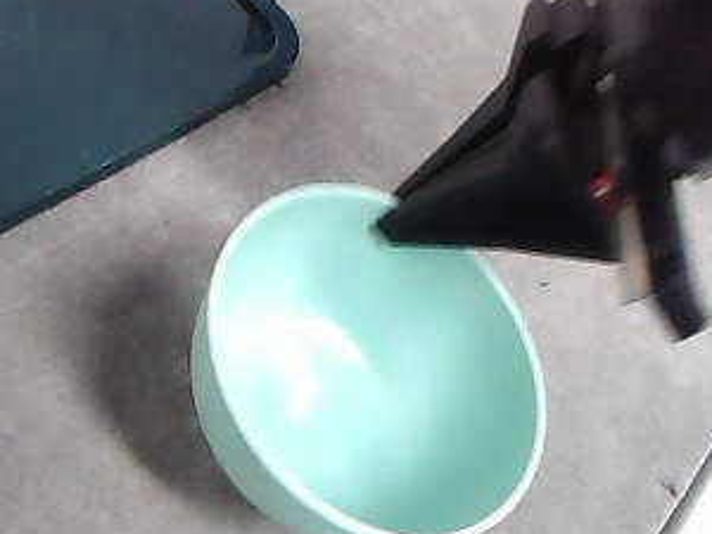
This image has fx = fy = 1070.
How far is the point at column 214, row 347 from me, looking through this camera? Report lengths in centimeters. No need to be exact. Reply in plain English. The distance from the camera to the point at column 214, row 347 is 31 centimeters.
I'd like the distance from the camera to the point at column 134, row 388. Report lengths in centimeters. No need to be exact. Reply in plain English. The point at column 134, row 388 appears at a camera distance of 37 centimeters.
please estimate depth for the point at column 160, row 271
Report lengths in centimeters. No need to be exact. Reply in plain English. Relative to the camera, the point at column 160, row 271 sits at a depth of 41 centimeters.
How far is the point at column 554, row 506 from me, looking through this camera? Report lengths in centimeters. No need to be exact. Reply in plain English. The estimated depth of the point at column 554, row 506 from the camera is 43 centimeters.
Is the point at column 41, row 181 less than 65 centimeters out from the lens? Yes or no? Yes
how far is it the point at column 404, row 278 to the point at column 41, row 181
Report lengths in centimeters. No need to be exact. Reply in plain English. Measured point to point, the point at column 404, row 278 and the point at column 41, row 181 are 14 centimeters apart.
